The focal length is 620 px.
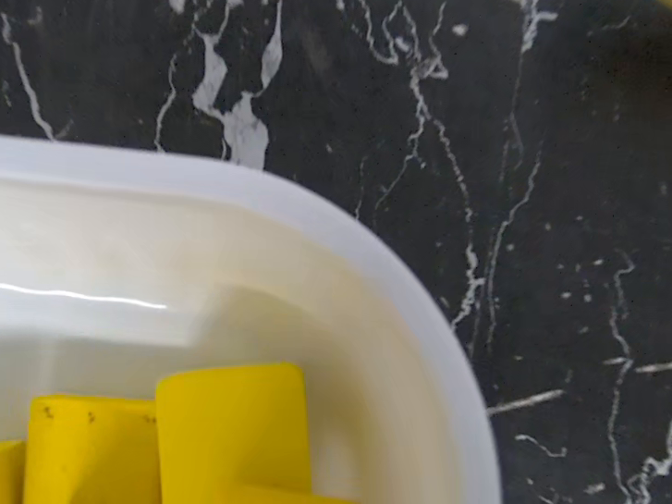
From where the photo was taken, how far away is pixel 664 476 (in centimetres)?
16.5

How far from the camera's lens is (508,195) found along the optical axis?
0.169m

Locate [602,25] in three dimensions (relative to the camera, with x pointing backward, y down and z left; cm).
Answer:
(-17.9, -5.4, -6.8)

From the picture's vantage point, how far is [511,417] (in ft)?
0.529

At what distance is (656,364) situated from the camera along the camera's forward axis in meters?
0.169

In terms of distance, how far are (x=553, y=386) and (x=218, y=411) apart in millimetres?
91

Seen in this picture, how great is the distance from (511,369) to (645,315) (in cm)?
3.8

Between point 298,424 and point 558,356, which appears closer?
point 298,424

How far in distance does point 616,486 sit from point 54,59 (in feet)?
0.577

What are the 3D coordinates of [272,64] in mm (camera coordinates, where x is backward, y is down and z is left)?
(-165, -44, 17)

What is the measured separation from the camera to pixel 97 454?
126 mm

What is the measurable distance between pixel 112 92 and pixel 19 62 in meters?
0.024

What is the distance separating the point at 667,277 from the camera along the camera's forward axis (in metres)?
0.172

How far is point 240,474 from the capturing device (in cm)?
11.7

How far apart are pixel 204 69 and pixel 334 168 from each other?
1.59 inches

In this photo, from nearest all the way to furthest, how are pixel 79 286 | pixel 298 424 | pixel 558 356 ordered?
1. pixel 298 424
2. pixel 79 286
3. pixel 558 356

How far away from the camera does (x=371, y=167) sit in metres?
0.165

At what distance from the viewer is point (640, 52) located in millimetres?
179

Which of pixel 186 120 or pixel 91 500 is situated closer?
pixel 91 500

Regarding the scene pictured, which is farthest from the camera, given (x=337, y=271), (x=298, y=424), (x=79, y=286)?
(x=79, y=286)

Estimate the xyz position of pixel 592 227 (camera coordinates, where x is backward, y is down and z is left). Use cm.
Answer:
(-17.1, -0.5, -6.6)

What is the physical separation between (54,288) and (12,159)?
0.062m

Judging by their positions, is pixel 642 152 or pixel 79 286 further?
pixel 642 152
